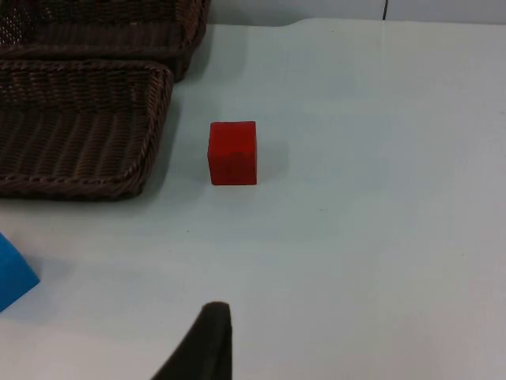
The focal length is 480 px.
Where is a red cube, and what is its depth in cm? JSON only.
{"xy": [232, 140], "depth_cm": 49.3}
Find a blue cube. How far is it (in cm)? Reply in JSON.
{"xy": [18, 279], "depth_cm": 42.9}
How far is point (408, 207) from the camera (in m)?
0.492
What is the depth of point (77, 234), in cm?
48.5
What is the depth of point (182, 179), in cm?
52.9
